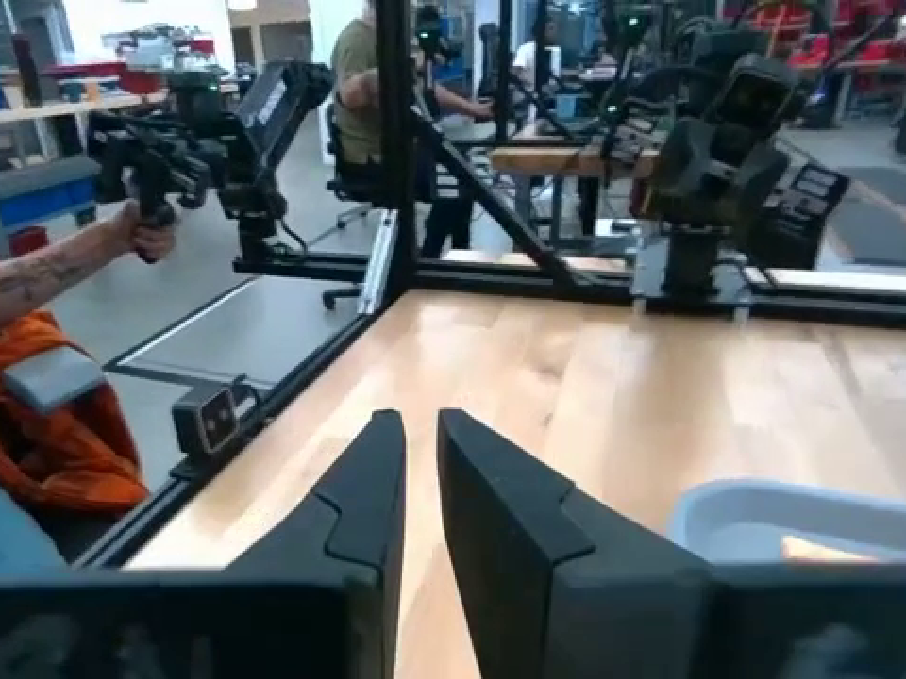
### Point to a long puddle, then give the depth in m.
Not in frame.

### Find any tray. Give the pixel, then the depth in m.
x=825, y=519, 0.380 metres

